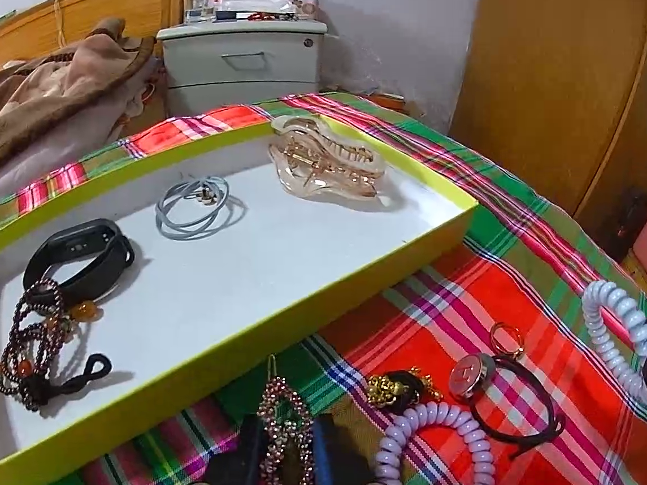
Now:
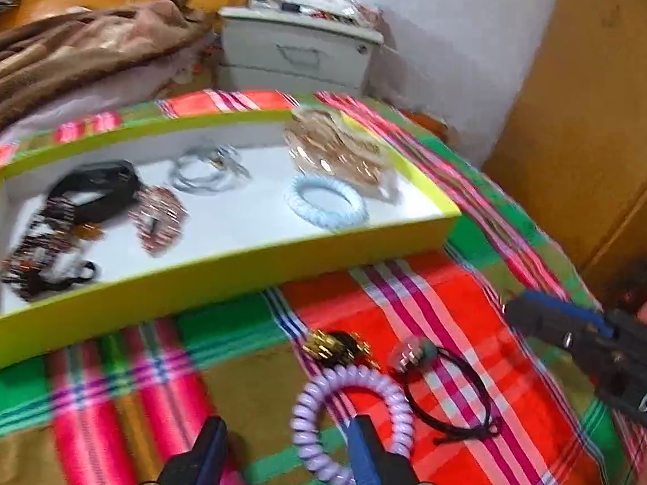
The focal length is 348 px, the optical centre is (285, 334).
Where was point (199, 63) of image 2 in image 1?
[147, 91]
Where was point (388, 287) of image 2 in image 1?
[426, 303]
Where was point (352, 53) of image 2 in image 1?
[300, 49]
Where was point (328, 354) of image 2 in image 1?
[393, 399]
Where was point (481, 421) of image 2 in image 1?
[546, 422]
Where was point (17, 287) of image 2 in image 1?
[22, 397]
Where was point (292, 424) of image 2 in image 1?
out of view
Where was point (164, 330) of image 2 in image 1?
[207, 414]
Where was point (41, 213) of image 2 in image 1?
[24, 301]
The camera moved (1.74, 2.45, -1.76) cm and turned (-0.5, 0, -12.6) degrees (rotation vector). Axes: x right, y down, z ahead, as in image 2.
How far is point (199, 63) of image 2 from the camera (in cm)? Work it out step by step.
Same point in image 1: (147, 91)
Lens distortion: too large to triangulate
Depth ≈ 67.7 cm
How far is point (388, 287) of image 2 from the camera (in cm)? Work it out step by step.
Same point in image 1: (426, 303)
Lens distortion: too large to triangulate
Depth ≈ 18.5 cm
